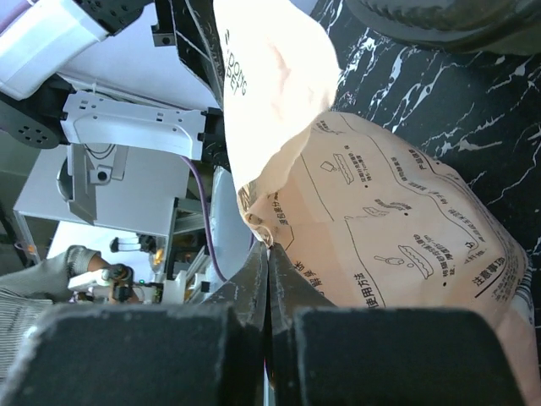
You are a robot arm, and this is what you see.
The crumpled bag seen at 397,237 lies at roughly 6 inches from the camera.
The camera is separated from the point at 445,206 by 7 inches.
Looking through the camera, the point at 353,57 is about 17 inches away.
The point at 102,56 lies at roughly 29 inches from the camera.
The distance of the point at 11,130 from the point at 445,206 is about 21 inches.
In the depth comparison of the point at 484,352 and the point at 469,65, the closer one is the point at 484,352.
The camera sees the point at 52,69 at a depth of 15 inches.
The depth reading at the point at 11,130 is 17 inches.
